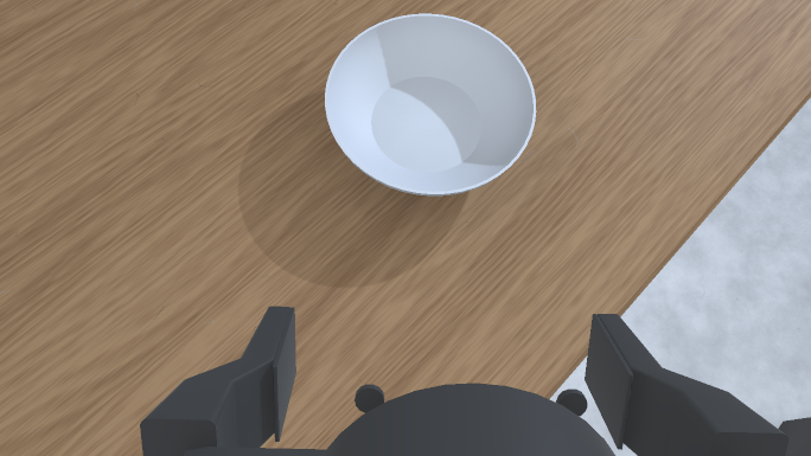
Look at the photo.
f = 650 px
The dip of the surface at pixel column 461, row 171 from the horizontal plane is 36 degrees.
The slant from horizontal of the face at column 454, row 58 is 41 degrees.
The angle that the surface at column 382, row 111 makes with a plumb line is 90 degrees.
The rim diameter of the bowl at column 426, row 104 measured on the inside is 3.4 inches.
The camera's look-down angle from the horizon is 69 degrees.
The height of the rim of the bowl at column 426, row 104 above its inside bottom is 0.8 inches.
